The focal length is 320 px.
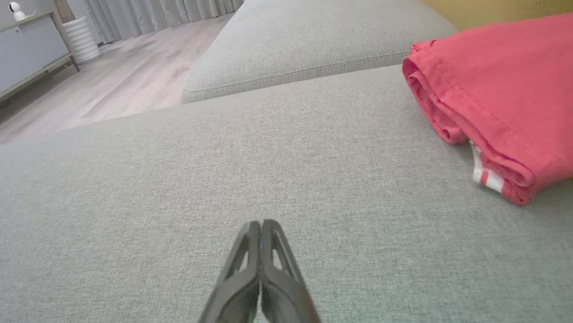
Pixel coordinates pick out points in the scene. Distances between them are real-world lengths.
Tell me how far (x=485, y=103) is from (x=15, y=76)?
9.270ft

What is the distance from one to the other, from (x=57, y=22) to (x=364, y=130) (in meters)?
3.267

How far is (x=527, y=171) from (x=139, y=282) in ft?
0.749

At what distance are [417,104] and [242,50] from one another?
17.91 inches

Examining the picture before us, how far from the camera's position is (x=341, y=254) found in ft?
0.581

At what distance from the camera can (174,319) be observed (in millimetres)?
160

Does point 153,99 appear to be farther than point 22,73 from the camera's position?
No

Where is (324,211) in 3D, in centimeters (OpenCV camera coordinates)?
(2.4, 3.3, 20.4)

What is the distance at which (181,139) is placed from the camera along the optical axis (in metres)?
0.320

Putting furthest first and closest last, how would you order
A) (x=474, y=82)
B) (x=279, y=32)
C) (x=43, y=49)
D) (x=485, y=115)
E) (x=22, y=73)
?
1. (x=43, y=49)
2. (x=22, y=73)
3. (x=279, y=32)
4. (x=474, y=82)
5. (x=485, y=115)

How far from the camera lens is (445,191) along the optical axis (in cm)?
20.6

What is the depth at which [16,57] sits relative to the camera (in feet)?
6.987

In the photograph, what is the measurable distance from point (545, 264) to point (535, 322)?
34 mm

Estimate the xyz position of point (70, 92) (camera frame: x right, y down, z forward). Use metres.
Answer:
(-1.579, -0.509, 2.227)

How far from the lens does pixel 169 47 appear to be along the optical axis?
9.078 ft

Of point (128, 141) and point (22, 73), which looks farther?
point (22, 73)

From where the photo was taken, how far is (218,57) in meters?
0.677

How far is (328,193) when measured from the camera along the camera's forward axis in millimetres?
218

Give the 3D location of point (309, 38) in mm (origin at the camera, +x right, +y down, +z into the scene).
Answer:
(42, -233, 645)

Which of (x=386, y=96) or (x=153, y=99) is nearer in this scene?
(x=386, y=96)

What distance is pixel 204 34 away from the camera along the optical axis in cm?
286.6

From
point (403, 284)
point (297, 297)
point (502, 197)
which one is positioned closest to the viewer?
point (297, 297)

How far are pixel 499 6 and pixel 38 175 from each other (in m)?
0.714
